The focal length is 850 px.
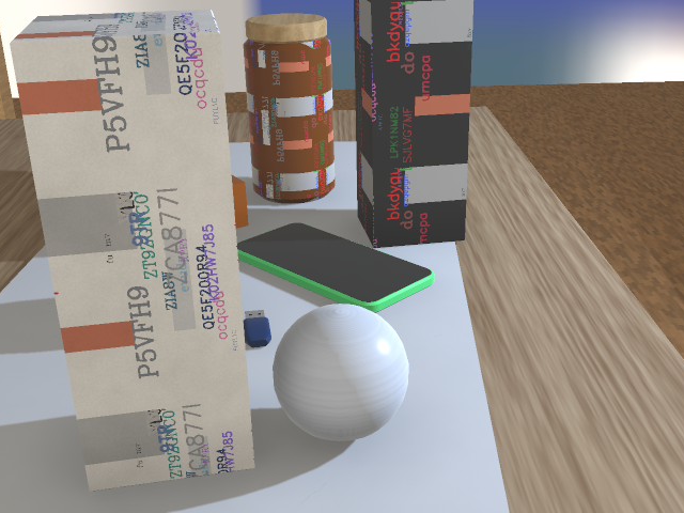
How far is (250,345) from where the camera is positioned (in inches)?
19.86

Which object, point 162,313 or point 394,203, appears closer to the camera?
point 162,313

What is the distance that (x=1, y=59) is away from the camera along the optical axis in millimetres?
2020

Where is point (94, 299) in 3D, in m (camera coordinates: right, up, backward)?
(-0.102, -0.018, -0.354)

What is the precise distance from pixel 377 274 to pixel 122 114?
0.284m

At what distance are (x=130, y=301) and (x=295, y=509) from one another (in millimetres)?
116

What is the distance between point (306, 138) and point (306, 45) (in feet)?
0.249

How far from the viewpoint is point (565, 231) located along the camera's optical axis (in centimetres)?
67.1

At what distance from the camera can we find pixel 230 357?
37.6 centimetres

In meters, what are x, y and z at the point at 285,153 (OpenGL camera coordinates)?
(-0.047, 0.086, -0.712)

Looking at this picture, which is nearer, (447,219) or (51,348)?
(51,348)

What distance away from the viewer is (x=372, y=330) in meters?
0.396

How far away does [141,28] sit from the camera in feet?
1.089

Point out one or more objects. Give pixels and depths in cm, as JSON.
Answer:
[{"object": "plug", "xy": [257, 328], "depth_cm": 51.5}, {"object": "jar", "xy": [290, 107], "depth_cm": 69.6}, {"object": "ball", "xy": [340, 372], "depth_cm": 38.3}, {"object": "phone", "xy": [335, 266], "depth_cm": 59.3}]

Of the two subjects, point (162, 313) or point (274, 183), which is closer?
point (162, 313)

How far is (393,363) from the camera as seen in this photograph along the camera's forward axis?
0.395 m

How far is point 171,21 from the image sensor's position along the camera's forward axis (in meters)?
0.346

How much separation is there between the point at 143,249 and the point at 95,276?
0.074 ft
